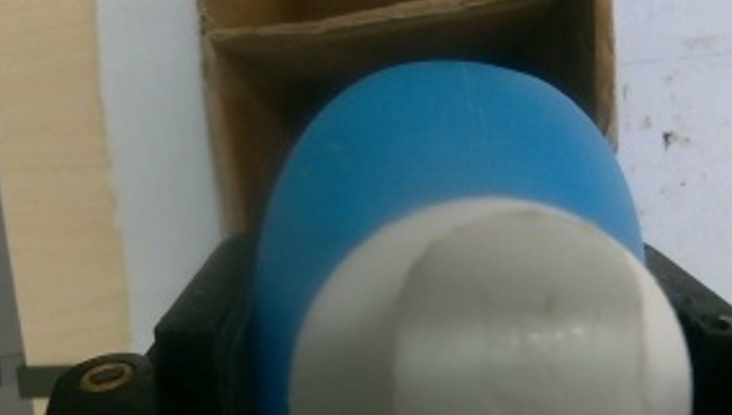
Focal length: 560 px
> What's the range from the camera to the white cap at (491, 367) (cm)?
about 6 centimetres
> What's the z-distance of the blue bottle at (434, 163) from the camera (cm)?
about 8 centimetres
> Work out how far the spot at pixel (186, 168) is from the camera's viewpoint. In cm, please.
about 32 centimetres
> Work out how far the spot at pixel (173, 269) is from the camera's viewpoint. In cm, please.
about 33 centimetres
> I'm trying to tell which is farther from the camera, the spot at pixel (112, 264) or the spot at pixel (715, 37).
the spot at pixel (112, 264)
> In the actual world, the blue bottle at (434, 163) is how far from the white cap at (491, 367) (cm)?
about 3 centimetres
